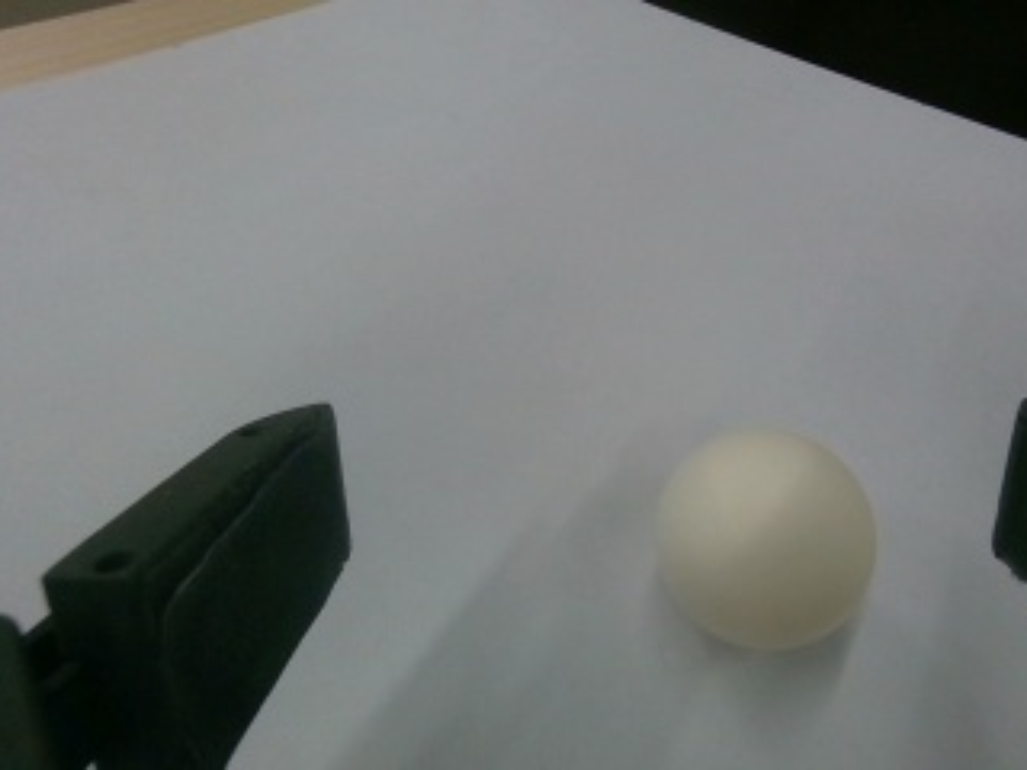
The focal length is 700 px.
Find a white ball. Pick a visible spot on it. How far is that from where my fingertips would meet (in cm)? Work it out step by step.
Where the fingertips would meet: at (659, 431), depth ≈ 11.4 cm
White ball: at (762, 521), depth ≈ 11.5 cm
Forward = object depth - fingertip depth = 11.5 - 11.4 = 0.1 cm
Right of the fingertips ≈ 1.7 cm
Down from the fingertips ≈ 1.5 cm
Straight-line distance = √(forward² + right² + down²) = √(0.1² + 1.7² + 1.5²) = 2.3 cm
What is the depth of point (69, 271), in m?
0.187
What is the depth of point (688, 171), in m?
0.255
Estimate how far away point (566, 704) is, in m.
0.127
